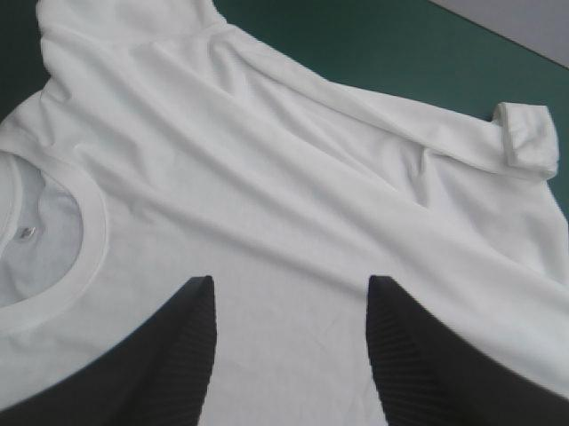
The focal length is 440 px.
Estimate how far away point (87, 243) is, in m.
0.395
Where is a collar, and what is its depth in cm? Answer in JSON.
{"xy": [84, 257], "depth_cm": 39.1}
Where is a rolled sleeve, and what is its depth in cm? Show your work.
Pixel: (524, 133)
Opposite edges: (518, 104), (539, 174)
Span in the image = √((539 - 518)² + (174 - 104)²) = 73 px
True span ≈ 7.3 cm
Depth = focal length · true span / span in the image = 440 · 7.3 / 73 = 44.0 cm
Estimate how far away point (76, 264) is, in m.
0.389
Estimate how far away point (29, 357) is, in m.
0.361
